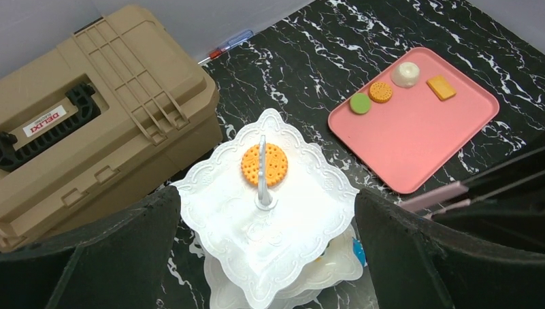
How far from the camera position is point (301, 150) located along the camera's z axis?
1.019ft

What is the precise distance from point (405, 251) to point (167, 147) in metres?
0.430

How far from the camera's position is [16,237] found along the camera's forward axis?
361 millimetres

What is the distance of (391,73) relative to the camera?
2.117ft

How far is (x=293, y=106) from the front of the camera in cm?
63.0

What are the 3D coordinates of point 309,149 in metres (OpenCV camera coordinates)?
(0.038, -0.005, 0.307)

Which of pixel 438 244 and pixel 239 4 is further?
pixel 239 4

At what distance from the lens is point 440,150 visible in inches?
22.57

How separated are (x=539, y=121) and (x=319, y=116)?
0.444 meters

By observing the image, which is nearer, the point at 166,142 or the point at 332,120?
the point at 166,142

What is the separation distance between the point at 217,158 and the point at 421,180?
16.53 inches

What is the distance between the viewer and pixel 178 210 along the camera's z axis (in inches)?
5.88

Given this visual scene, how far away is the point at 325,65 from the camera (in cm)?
66.8

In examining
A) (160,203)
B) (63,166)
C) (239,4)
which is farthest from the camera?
(239,4)

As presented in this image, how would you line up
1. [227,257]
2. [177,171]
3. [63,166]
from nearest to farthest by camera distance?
[227,257] < [63,166] < [177,171]

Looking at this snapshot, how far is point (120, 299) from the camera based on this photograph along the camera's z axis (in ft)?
0.295

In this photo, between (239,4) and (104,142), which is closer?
(104,142)

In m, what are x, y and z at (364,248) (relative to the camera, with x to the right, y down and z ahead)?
(0.042, 0.043, 0.134)

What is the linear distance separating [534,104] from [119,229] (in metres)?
0.795

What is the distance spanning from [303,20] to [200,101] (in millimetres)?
431

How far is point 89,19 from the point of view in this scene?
497 mm

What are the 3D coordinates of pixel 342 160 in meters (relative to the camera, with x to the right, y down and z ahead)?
(0.137, 0.011, 0.578)

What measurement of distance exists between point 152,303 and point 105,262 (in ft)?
0.144
